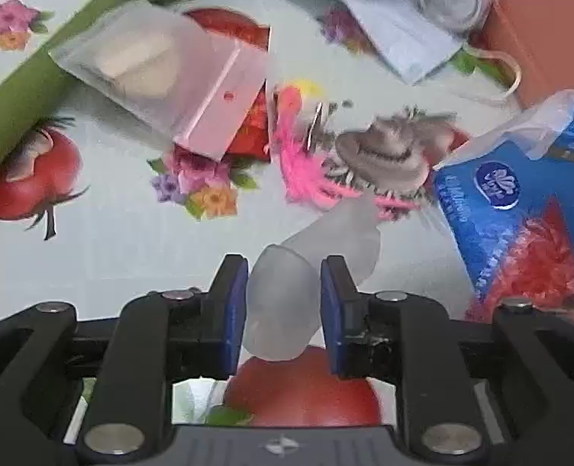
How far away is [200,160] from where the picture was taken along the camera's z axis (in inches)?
12.25

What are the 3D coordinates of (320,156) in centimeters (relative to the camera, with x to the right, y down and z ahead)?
(1.9, -4.4, 33.1)

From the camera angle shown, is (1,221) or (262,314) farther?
(1,221)

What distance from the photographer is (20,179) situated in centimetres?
27.5

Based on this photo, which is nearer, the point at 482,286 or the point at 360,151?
the point at 482,286

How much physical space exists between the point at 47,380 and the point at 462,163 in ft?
0.638

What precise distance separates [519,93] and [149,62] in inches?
10.90

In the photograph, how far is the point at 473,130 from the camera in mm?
374

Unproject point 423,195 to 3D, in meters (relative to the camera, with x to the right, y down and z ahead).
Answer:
(0.080, -0.021, 0.331)

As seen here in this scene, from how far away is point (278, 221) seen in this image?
0.300 meters

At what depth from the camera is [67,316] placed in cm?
9.3

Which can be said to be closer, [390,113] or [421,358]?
[421,358]

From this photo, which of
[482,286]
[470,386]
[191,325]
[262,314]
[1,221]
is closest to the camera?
[470,386]

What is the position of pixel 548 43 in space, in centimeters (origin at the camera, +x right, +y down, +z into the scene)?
(19.2, -13.2, 36.9)

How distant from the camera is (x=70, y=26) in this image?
0.314 meters

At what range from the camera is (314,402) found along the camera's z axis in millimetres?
245

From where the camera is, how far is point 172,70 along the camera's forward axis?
0.311 metres

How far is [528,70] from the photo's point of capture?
15.42 inches

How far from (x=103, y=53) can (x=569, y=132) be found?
245mm

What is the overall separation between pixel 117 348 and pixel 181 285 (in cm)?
18.3

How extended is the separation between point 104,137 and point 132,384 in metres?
0.254

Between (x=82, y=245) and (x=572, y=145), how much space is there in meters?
0.220

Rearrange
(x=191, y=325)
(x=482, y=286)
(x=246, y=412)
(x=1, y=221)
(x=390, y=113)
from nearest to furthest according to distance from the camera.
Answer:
(x=191, y=325) < (x=482, y=286) < (x=246, y=412) < (x=1, y=221) < (x=390, y=113)
